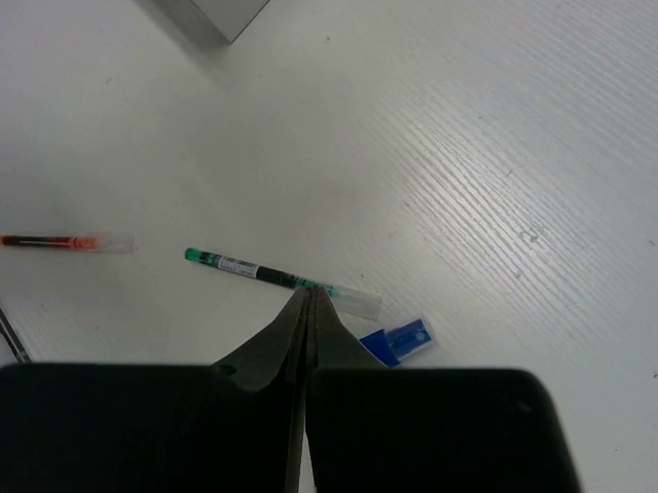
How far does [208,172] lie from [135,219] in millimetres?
71

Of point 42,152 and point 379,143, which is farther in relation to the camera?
point 42,152

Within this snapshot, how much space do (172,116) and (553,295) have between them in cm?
28.9

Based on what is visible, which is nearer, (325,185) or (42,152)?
(325,185)

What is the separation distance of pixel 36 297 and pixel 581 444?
399mm

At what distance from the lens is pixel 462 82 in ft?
0.809

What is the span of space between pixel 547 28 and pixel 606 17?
0.098 ft

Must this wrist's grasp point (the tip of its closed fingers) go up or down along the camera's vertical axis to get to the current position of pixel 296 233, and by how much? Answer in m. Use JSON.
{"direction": "up", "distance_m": 0.029}

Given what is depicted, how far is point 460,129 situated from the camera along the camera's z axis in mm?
244

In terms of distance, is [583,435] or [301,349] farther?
[583,435]

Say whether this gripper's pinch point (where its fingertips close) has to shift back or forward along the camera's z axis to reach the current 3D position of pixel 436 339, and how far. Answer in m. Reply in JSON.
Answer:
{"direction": "forward", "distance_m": 0.088}

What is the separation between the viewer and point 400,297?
24.5cm

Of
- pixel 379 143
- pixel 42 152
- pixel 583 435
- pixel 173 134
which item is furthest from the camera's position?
pixel 42 152

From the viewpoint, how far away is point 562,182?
22.5 cm

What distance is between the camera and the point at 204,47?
30.4 centimetres

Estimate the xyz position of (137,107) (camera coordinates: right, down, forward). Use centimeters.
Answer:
(-15.3, -11.6, 31.7)

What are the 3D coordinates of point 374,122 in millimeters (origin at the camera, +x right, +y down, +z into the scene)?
(29, -84, 260)

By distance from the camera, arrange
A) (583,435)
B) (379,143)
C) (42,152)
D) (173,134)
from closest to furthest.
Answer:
(583,435) → (379,143) → (173,134) → (42,152)

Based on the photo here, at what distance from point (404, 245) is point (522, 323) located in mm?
79

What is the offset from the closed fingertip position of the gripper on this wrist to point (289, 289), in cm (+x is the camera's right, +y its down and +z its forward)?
(-2.0, 0.7, 11.7)

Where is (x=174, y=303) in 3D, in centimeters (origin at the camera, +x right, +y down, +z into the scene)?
(-11.2, 3.7, 29.0)

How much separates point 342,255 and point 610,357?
0.517ft

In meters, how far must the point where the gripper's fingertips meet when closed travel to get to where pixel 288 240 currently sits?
0.124

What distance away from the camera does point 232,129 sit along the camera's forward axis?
290mm

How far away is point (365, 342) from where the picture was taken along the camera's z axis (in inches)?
9.00

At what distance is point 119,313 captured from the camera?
0.303 metres

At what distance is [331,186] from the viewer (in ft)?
0.868
